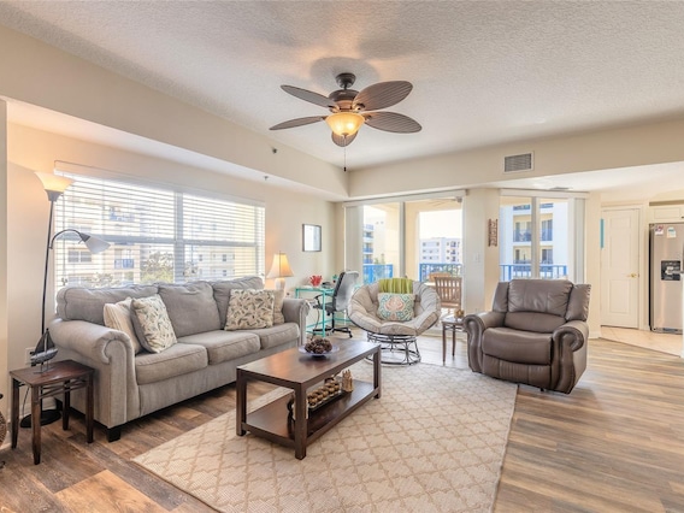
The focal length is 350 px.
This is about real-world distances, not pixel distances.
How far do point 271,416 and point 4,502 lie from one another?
1.42m

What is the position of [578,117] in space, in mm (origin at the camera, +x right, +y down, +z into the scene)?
(2410, -1419, 3674)

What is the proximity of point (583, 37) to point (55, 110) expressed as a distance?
3.59 metres

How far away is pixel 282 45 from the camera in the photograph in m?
2.35

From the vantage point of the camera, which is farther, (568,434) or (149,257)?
(149,257)

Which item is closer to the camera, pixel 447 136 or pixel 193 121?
pixel 193 121

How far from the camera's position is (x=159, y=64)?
2.61 m

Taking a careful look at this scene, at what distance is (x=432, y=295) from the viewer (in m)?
4.38

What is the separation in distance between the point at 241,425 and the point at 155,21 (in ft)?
8.60

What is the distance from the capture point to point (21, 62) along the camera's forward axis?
2244 millimetres

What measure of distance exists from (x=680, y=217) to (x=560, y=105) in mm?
4058

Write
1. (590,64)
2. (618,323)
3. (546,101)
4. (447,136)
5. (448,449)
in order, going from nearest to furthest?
1. (448,449)
2. (590,64)
3. (546,101)
4. (447,136)
5. (618,323)

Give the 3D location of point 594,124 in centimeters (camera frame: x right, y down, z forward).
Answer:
(271, -142, 388)

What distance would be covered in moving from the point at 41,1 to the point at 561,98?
3874 mm

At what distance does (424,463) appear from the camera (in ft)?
6.90

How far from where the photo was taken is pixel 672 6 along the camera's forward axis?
80.4 inches

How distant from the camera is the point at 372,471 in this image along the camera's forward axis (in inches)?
79.3

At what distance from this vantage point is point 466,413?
2757 mm

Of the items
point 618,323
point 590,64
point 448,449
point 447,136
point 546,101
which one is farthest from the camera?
point 618,323

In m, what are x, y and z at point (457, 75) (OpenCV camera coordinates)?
(0.90, -1.42, 2.80)

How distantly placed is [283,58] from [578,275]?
526cm

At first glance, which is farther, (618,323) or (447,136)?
(618,323)

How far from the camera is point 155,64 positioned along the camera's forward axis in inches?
103
